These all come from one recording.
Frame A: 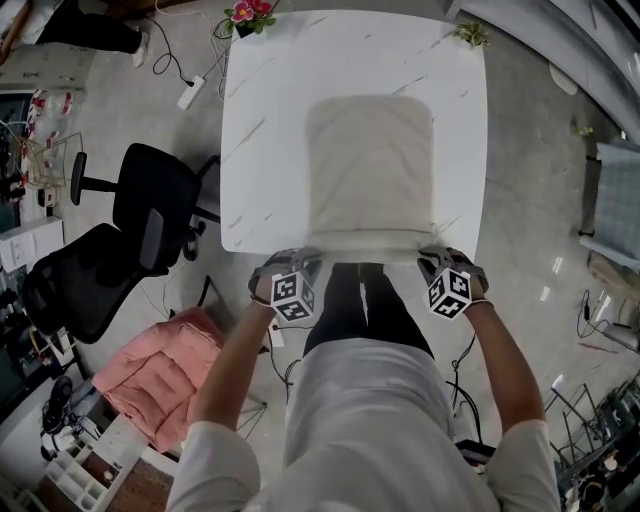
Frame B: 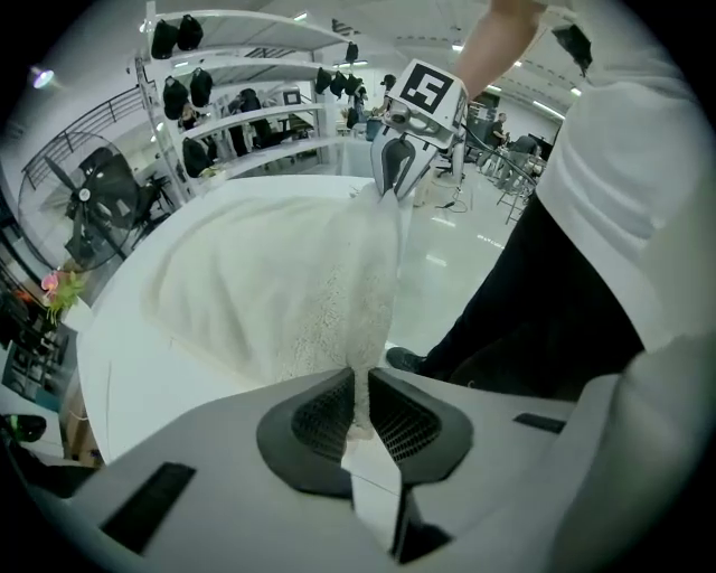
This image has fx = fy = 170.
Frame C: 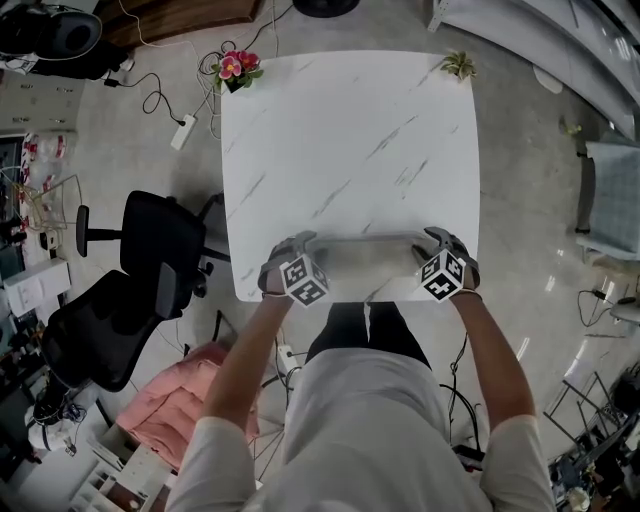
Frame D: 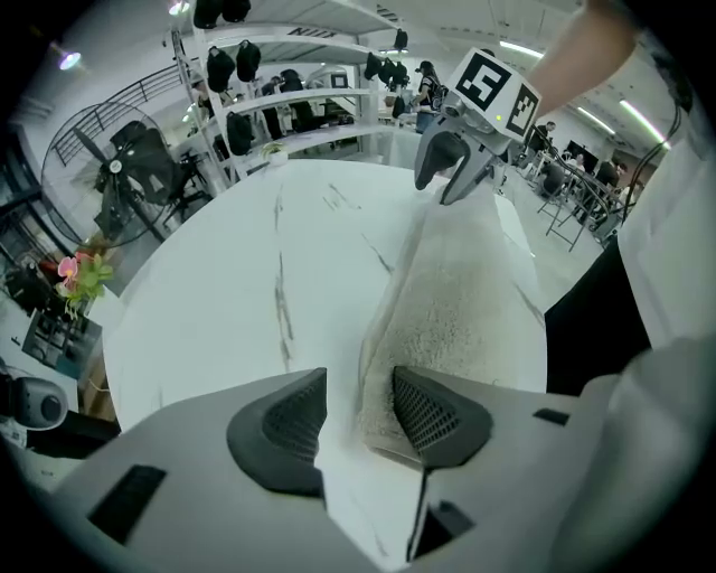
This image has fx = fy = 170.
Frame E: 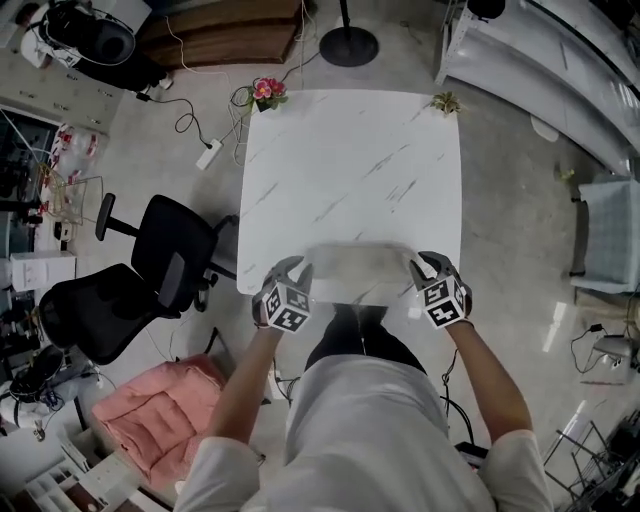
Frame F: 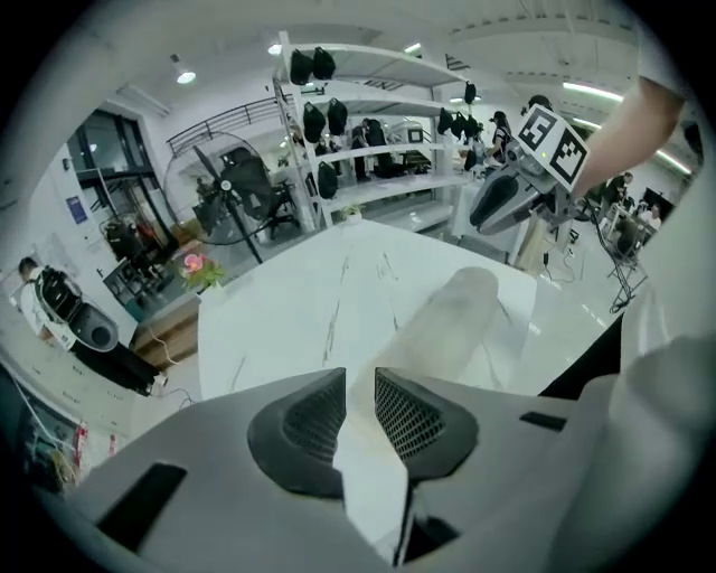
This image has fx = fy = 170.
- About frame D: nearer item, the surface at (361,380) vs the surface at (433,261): The surface at (361,380)
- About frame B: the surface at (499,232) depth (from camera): 1.57 metres
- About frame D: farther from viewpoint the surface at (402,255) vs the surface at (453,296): The surface at (402,255)
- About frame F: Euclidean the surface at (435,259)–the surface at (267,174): 1.85 metres
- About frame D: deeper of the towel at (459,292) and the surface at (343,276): The surface at (343,276)
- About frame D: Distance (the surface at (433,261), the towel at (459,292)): 0.04 metres
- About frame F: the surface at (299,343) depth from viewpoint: 0.30 metres
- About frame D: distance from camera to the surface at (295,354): 0.14 metres
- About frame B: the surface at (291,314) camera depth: 0.15 metres
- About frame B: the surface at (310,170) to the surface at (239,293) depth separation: 1.90 metres
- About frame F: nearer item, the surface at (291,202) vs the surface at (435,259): The surface at (435,259)
